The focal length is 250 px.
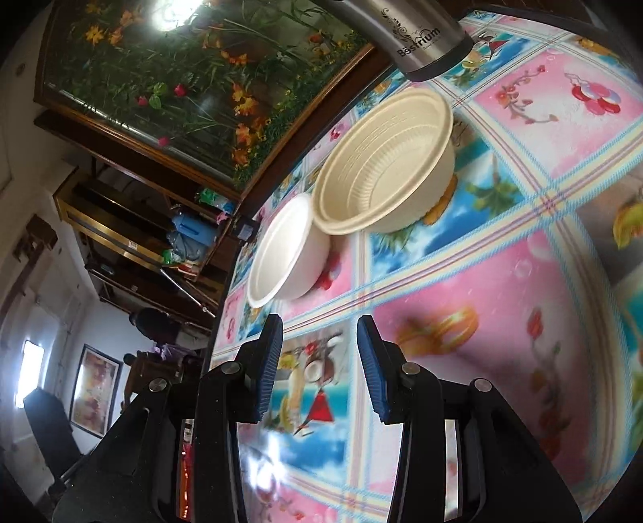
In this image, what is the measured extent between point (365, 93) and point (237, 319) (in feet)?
1.605

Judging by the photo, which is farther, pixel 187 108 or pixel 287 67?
pixel 187 108

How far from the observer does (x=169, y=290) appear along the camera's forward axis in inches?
136.21

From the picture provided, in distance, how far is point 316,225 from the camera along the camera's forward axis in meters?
0.215

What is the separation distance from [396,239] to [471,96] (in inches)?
6.47

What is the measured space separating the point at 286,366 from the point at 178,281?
2312 mm

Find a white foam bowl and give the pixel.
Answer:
[287, 258]

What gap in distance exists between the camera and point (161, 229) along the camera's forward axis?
2.013 metres

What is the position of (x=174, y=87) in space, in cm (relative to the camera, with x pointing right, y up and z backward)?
(-75.7, 92.4, -89.3)

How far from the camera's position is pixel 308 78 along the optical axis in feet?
3.068

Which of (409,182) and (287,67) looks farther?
(287,67)

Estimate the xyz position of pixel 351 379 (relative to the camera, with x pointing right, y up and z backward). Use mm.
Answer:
(24, -81, -159)

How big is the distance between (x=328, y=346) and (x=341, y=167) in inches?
6.66

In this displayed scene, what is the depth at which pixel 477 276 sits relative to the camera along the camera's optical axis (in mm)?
115

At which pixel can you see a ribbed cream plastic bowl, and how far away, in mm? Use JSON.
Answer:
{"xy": [386, 165], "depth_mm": 233}

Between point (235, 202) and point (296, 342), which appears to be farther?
point (235, 202)

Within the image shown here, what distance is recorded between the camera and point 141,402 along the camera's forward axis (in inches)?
2.19

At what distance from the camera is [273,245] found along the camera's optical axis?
0.312m

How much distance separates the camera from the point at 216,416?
0.180 ft
